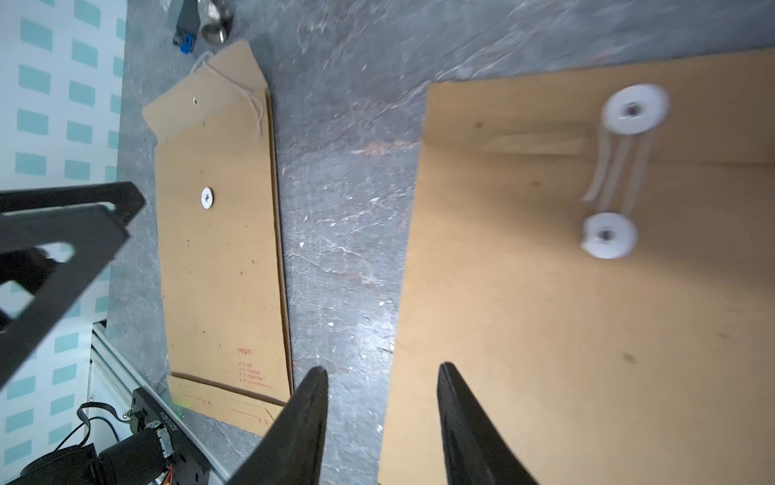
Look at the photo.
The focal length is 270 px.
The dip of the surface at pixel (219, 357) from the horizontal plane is 1 degree.
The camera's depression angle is 63 degrees.
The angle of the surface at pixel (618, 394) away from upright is 89 degrees.
